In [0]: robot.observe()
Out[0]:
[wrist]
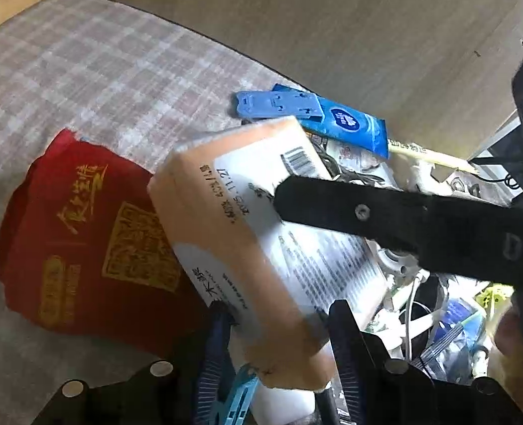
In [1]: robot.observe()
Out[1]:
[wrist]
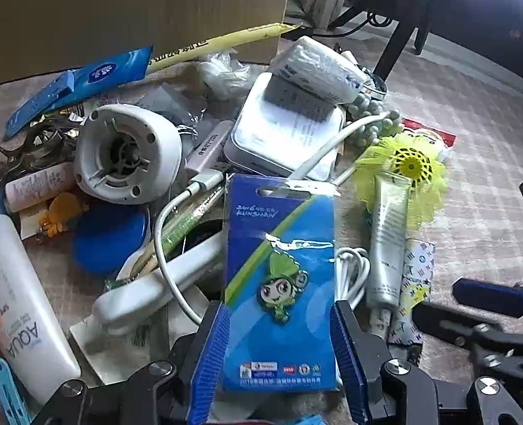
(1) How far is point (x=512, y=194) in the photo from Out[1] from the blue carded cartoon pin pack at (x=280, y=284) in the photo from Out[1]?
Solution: 29.1 centimetres.
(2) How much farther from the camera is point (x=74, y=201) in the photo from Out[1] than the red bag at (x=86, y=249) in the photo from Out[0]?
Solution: 4.9 centimetres.
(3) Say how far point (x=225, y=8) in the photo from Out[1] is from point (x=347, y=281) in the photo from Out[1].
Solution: 25.0 centimetres.
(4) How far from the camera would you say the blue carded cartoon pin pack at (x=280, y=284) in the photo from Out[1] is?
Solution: 14.4 centimetres.
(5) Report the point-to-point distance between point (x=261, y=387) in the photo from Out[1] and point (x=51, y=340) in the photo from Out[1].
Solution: 11.1 centimetres.
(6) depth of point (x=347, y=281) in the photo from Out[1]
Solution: 16.2 centimetres.
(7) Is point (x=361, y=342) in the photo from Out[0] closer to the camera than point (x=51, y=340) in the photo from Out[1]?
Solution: Yep.
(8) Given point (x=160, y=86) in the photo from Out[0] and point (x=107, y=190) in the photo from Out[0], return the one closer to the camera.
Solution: Point (x=107, y=190) in the photo from Out[0].
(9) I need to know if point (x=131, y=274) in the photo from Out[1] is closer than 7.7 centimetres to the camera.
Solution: Nope.
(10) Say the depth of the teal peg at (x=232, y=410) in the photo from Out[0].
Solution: 13.4 centimetres.
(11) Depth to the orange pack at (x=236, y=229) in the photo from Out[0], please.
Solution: 10.7 centimetres.
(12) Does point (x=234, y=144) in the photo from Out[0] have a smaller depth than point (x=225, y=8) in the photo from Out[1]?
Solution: Yep.
